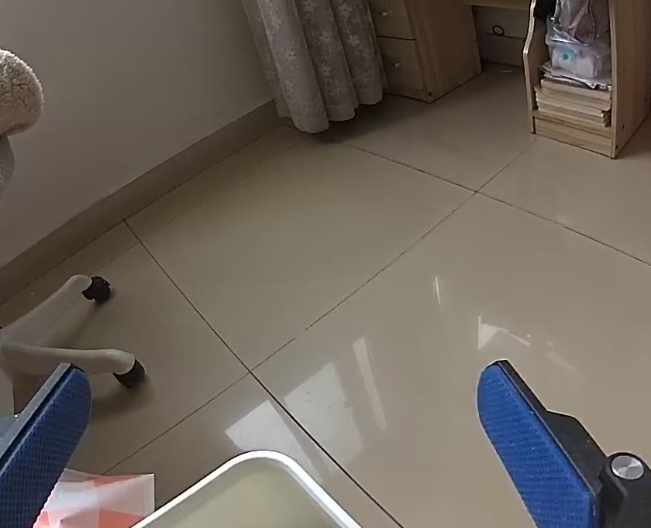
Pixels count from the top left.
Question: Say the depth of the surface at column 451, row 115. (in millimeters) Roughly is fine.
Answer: Close to 1270 mm.

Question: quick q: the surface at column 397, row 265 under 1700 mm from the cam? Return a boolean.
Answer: true

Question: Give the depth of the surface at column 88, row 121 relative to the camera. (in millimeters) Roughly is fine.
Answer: Around 1154 mm.

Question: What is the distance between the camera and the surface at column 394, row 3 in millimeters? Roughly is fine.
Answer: 1181 mm, roughly.

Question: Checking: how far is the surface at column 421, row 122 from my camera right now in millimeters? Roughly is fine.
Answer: I'd say 1277 mm.

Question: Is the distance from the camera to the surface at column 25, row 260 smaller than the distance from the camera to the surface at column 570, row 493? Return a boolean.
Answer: false

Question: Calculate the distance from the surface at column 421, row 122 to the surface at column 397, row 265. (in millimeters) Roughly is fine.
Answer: Roughly 568 mm.

